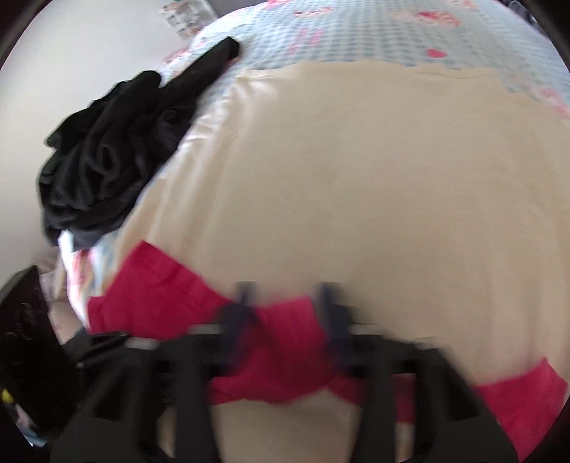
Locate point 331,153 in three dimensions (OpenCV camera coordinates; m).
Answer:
(0.037, -0.061, 0.160)

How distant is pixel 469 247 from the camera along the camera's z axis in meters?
0.094

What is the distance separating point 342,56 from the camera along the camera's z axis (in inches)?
9.57

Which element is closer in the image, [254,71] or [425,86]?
[425,86]

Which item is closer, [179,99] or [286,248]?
[286,248]

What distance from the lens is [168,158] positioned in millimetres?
269

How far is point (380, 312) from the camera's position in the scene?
0.102 m

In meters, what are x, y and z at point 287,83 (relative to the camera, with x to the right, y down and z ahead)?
(0.005, -0.194, 0.239)

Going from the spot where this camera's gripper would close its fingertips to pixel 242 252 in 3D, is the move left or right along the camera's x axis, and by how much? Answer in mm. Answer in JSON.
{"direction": "left", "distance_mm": 30}

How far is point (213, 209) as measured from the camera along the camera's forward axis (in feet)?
0.588

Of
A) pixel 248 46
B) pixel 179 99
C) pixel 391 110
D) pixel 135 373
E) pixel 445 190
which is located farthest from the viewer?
pixel 248 46

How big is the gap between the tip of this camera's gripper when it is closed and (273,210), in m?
0.059

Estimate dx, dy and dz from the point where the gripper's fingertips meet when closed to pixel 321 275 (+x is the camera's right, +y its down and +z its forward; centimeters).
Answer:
(2.1, -1.2, -0.6)

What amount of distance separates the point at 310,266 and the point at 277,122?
15.3cm

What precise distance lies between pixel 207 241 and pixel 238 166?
0.245 feet

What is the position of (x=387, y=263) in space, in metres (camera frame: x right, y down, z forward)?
(0.058, 0.017, 0.112)

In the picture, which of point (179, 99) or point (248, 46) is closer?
point (179, 99)

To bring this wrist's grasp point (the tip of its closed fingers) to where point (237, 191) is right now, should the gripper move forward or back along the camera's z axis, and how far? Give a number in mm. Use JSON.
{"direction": "forward", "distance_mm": 48}

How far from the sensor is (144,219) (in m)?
0.201

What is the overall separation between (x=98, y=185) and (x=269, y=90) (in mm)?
276

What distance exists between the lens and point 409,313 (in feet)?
0.313

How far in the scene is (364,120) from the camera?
0.164m

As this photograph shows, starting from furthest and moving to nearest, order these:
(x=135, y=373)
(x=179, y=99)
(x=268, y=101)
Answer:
(x=179, y=99), (x=268, y=101), (x=135, y=373)

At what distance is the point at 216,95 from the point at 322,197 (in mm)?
303

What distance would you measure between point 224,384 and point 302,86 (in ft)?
0.966

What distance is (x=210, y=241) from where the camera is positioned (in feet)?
0.541

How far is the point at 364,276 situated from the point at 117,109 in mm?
363
